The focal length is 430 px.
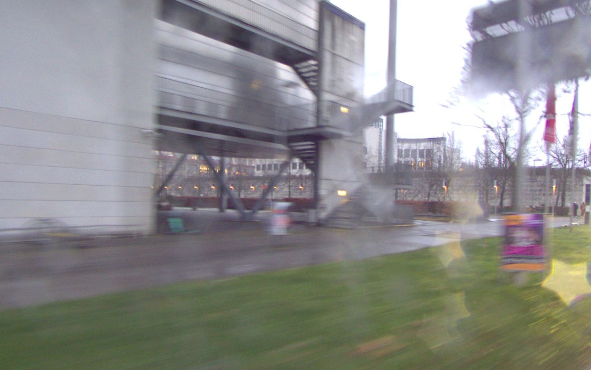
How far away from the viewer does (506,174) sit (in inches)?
2613

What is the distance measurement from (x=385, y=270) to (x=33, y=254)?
25.0 feet

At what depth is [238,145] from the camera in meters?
23.2

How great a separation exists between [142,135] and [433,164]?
5184cm

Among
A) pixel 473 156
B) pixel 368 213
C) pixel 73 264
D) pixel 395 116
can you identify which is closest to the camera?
pixel 73 264

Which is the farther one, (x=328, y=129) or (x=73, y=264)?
(x=328, y=129)

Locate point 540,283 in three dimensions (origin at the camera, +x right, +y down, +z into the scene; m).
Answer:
(3.83, 1.48, 6.80)

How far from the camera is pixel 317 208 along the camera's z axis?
2048 centimetres

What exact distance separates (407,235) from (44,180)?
40.7 feet

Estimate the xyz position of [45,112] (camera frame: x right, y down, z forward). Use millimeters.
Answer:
(-6912, -1915, 11633)

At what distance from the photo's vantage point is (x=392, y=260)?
884 centimetres

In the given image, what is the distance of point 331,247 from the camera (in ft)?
39.6

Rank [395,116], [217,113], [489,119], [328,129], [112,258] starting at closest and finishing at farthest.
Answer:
[112,258] → [489,119] → [217,113] → [328,129] → [395,116]

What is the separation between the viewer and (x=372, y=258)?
9.18 m

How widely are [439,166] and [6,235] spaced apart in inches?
2196

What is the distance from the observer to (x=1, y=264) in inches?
313

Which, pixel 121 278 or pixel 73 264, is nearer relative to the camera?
pixel 121 278

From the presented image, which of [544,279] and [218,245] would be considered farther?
[218,245]

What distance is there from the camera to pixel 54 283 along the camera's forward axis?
6.54m

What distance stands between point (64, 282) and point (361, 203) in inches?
582

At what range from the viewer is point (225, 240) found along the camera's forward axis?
13085 millimetres

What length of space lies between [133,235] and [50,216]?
2.56m

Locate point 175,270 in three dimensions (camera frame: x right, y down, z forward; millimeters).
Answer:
(-2236, 1537, 7850)
